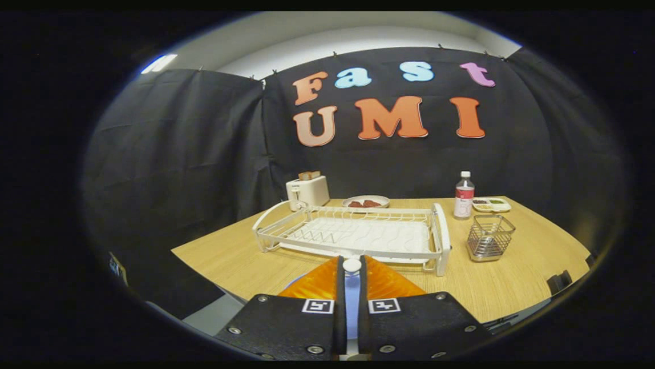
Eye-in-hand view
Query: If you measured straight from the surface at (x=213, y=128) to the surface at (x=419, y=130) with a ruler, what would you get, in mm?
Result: 1105 mm.
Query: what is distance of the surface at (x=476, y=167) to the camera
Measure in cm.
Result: 67.6 cm.
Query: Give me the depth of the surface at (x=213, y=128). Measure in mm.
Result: 896 mm.
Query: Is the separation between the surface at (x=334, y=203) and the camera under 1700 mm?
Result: Yes.
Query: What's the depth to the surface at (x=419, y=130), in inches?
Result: 30.7 in.
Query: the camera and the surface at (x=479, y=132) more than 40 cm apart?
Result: Yes.
